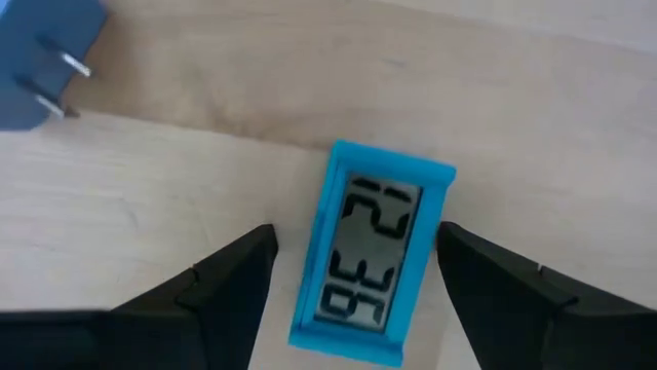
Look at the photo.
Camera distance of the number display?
95 mm
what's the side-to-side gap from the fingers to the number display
right by 3 mm
